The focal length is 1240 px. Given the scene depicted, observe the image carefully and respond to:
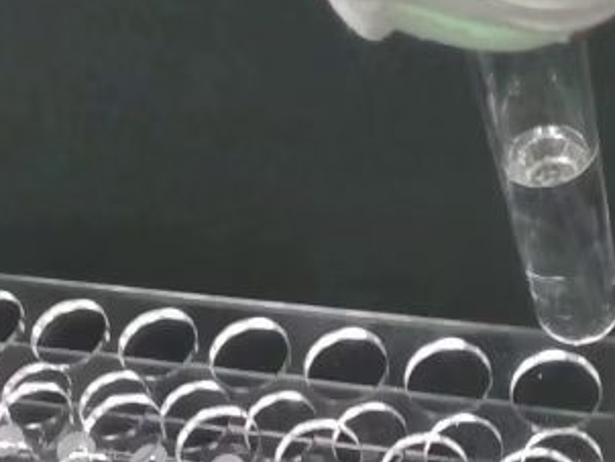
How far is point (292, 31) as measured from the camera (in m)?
0.461

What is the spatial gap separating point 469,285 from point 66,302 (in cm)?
12.5

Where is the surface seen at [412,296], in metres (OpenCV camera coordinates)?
(0.032, 0.020, 0.376)

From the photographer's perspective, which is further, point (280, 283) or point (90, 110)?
point (90, 110)

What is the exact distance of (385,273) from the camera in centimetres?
38.3

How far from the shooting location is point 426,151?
0.411 meters

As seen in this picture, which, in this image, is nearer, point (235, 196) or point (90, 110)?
point (235, 196)

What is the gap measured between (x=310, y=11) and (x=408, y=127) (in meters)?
0.072

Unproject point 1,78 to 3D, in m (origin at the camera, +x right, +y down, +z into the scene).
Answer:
(-0.115, -0.057, 0.476)

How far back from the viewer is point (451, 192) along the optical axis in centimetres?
39.7

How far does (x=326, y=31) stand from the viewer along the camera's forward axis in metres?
0.457

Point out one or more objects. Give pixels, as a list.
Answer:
- tube (556,210)

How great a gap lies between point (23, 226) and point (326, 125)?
0.357 feet

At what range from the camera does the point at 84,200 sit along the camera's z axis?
1.404 feet

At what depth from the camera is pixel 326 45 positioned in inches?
17.81

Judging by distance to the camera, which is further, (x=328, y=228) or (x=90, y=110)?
(x=90, y=110)

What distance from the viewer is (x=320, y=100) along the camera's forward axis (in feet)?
1.428

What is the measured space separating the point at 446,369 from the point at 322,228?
2.88 inches
